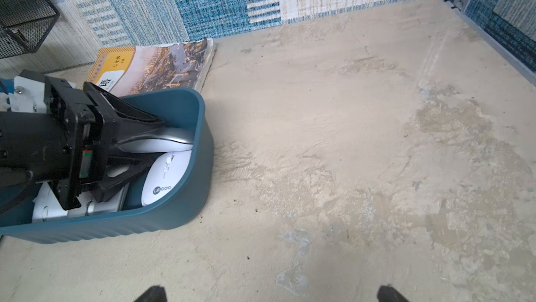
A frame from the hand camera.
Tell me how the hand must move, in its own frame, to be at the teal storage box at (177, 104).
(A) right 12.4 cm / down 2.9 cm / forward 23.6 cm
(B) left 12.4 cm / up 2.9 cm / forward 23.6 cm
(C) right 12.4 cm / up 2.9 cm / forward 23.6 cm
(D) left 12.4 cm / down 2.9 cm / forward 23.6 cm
(B) left 12.4 cm / up 2.9 cm / forward 23.6 cm
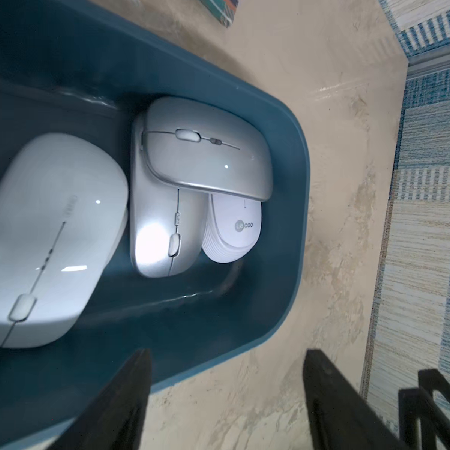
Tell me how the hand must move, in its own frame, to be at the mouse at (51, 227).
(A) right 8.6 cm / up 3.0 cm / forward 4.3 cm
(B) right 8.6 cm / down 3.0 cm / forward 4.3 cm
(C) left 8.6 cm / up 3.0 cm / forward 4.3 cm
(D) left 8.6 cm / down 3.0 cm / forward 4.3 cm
(C) left 8.6 cm / up 3.0 cm / forward 4.3 cm
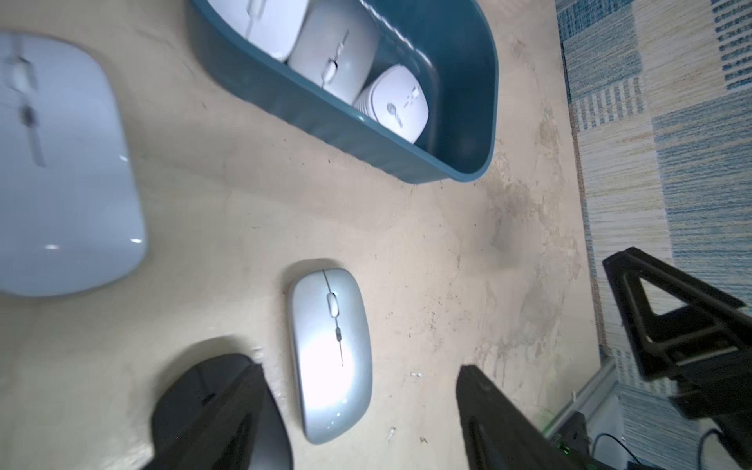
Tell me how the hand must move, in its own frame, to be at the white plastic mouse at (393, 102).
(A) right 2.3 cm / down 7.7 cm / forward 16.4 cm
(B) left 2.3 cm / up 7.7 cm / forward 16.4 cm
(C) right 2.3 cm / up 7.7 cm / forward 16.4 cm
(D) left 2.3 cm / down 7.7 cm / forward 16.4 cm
(C) right 2.3 cm / up 7.7 cm / forward 16.4 cm
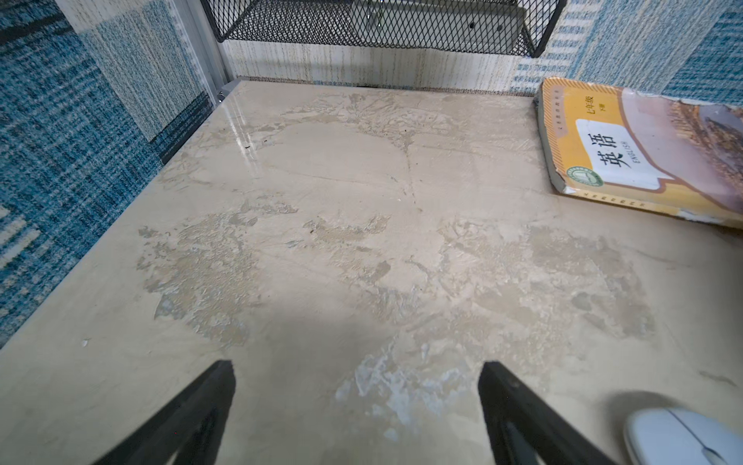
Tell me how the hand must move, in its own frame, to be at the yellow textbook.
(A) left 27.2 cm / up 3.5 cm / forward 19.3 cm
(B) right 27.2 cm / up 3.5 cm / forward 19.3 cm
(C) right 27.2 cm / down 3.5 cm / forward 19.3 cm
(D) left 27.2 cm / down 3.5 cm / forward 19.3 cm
(B) right 27.2 cm / up 3.5 cm / forward 19.3 cm
